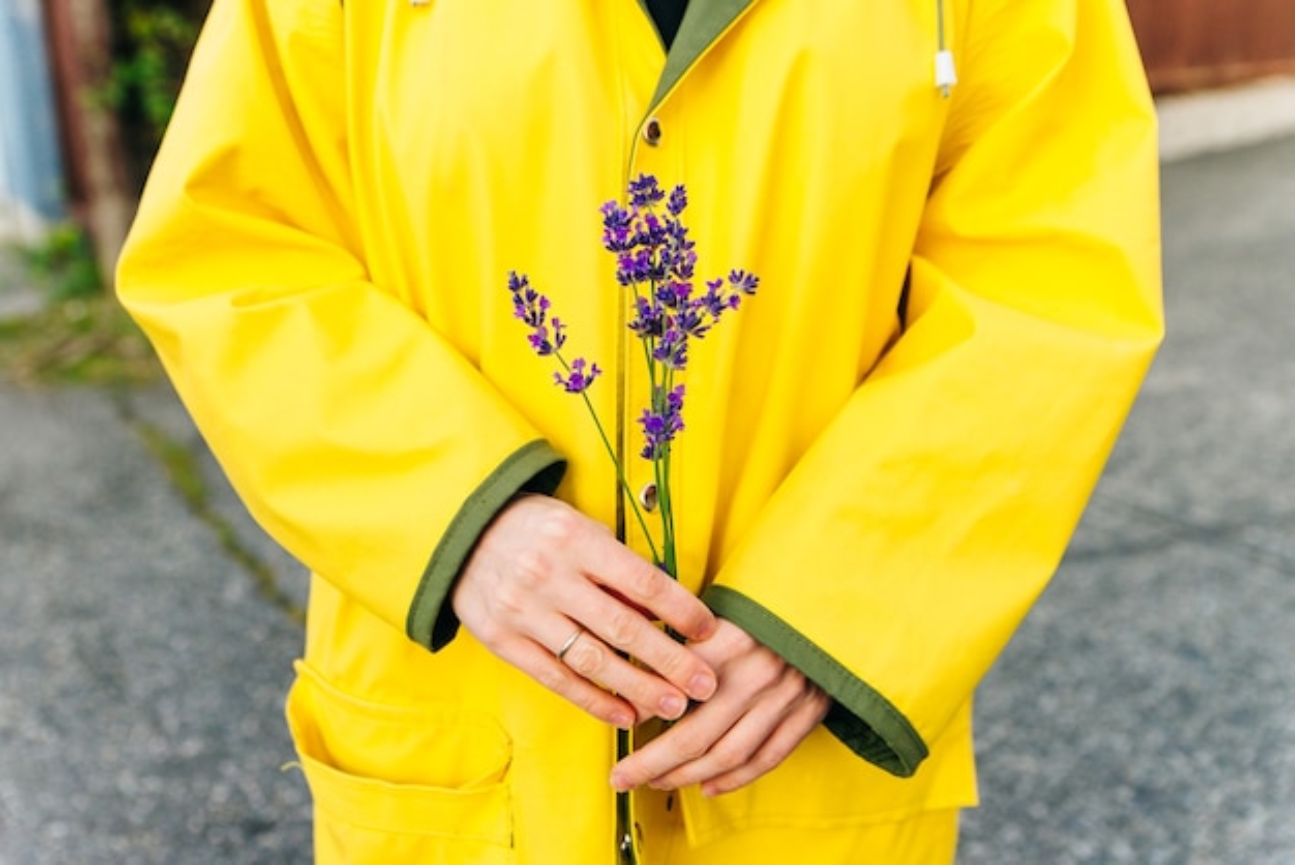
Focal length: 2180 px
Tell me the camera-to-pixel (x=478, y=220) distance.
1.36 metres
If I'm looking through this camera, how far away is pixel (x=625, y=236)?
1.25 metres
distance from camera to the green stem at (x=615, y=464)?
1.36 metres
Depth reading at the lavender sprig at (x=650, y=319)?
1.26 metres
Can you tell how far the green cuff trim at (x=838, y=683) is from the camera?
1.35 metres
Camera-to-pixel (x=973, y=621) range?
1.38 metres
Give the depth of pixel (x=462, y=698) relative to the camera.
1.46 metres
